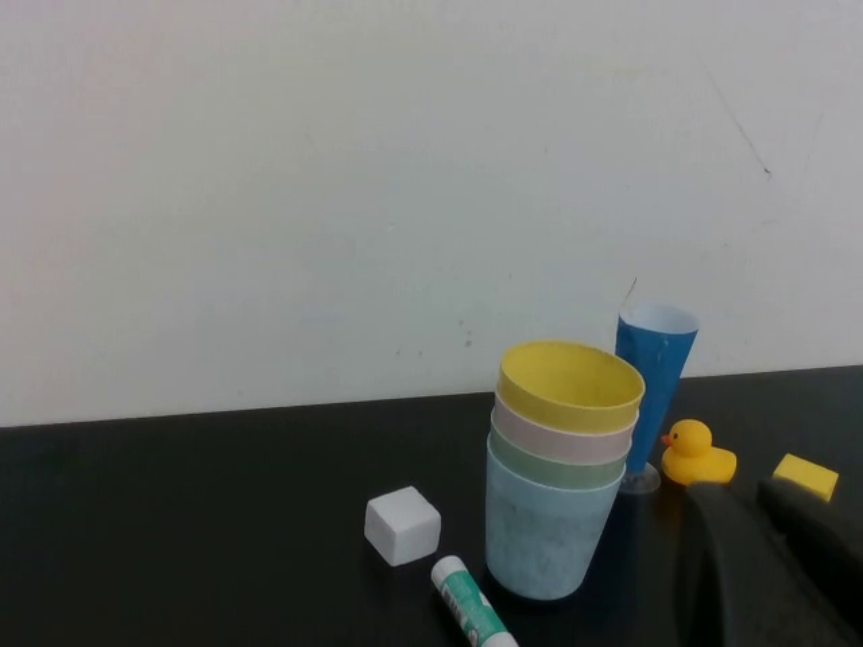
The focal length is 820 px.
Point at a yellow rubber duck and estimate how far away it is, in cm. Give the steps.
Position in the image: (691, 461)
Opposite edges: (664, 453), (727, 450)
Apparent size = √((727 − 664)² + (453 − 450)²) = 63 px
True size ≈ 4.9 cm
Depth = focal length × true size ÷ apparent size = 820 × 4.9 ÷ 63 = 63.8 cm
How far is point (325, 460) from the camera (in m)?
0.592
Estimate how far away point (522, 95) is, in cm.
63.6
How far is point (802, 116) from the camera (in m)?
0.740
